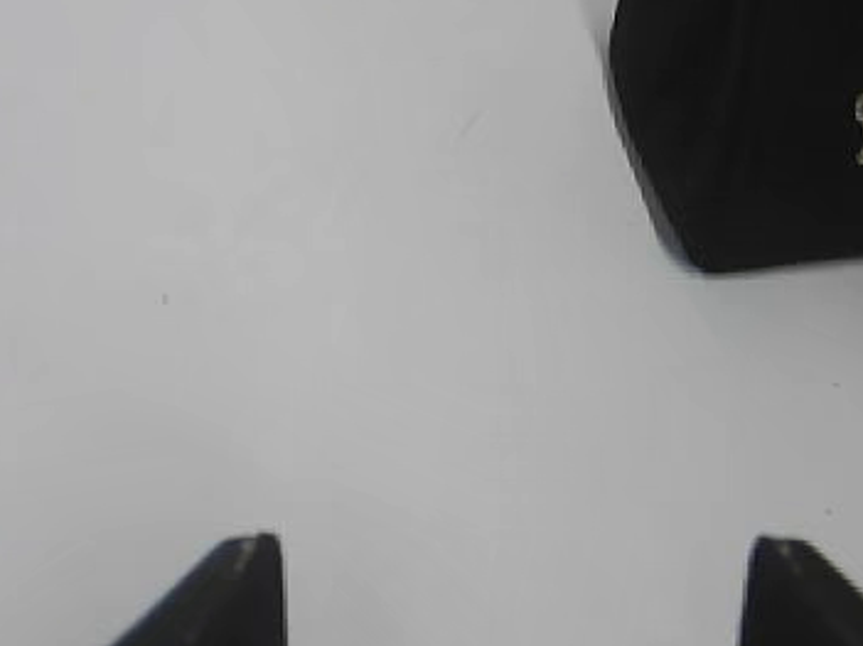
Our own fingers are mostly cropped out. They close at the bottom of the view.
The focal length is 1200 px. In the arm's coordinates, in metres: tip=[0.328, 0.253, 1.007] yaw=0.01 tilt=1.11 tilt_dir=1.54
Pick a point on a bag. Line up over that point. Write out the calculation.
Bag: pixel (760, 50)
Going straight down, the gripper lands: below the picture
Gap right in the picture: about 0.094 m
Gap up in the picture: about 0.279 m
Picture right, in the arm's axes = (cos(yaw), sin(yaw)) = (cos(0.01), sin(0.01)) = (1.000, 0.010)
Picture up, in the arm's axes = (-sin(yaw), cos(yaw)) = (-0.010, 1.000)
Move = gap right * picture right + gap up * picture up = 0.094 * (1.000, 0.010) + 0.279 * (-0.010, 1.000) = (0.091, 0.280) m
Target = tip + move = (0.328, 0.253) + (0.091, 0.280) = (0.419, 0.533) m
Length of the move = sqrt(0.091^2 + 0.280^2) = 0.294 m
Lined up to begin with (within 0.02 m)? 0.294 >= 0.02, so no
